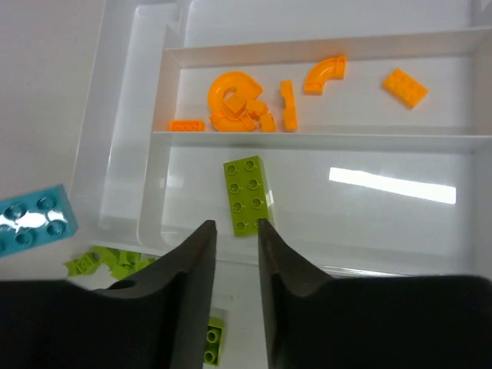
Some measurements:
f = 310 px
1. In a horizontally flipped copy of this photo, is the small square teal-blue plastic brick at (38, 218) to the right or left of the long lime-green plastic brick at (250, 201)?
right
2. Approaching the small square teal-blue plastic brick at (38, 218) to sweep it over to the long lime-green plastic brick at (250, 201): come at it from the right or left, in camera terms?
left
